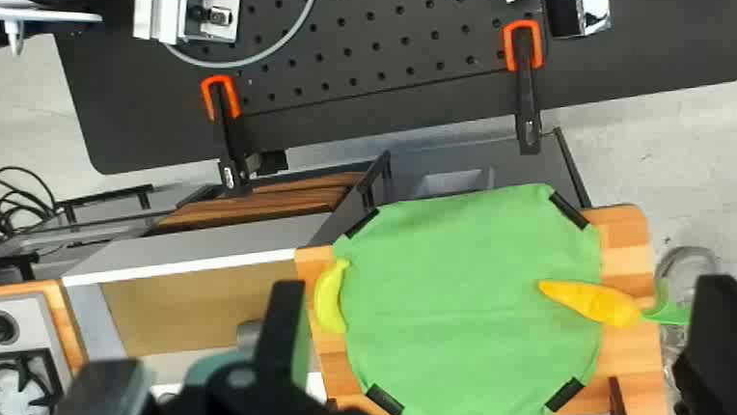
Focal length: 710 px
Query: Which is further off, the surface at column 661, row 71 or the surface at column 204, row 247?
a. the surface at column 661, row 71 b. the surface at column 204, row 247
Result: b
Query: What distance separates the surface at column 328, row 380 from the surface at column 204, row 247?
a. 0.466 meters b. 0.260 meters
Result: b
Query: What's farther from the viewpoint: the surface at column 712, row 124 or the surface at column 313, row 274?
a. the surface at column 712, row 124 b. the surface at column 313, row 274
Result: a
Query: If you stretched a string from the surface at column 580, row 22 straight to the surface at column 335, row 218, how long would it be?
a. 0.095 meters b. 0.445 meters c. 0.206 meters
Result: b
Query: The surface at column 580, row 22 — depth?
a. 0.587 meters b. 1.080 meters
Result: a
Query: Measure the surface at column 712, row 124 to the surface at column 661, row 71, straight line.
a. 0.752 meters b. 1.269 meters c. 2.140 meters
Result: a
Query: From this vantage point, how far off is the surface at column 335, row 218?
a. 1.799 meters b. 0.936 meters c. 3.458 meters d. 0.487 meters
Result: b
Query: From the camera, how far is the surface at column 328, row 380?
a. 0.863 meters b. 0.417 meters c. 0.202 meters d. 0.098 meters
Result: a
